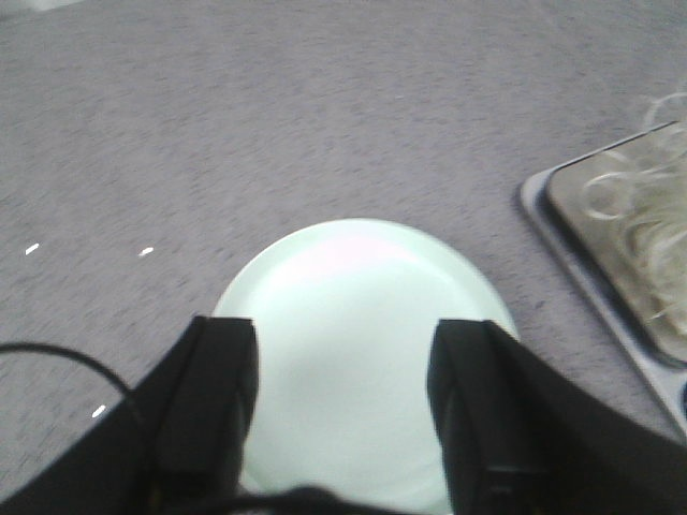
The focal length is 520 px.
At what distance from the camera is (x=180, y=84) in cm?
42.3

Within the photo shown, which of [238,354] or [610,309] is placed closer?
[238,354]

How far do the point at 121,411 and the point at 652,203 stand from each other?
1.147 ft

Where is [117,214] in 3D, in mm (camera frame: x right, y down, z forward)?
(-157, -14, 367)

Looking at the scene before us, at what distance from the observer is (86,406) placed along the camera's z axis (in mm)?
309

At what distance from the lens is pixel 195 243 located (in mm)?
358

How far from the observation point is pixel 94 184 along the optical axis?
37.8 cm

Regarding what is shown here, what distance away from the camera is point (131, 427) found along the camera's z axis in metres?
0.077

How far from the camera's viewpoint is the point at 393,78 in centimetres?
43.3

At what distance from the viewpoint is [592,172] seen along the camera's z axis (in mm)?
349

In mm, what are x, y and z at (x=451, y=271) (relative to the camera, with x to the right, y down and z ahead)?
(69, 25, 339)

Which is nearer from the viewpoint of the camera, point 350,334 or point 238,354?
point 238,354

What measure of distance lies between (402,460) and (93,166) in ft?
0.952

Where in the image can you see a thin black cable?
[67,352]

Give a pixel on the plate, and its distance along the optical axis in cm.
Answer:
[354,323], 33.3 cm

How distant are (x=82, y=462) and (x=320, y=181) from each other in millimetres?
323

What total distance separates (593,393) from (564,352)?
0.028 metres

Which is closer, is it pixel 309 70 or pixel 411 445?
pixel 411 445

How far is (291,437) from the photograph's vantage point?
0.302 meters
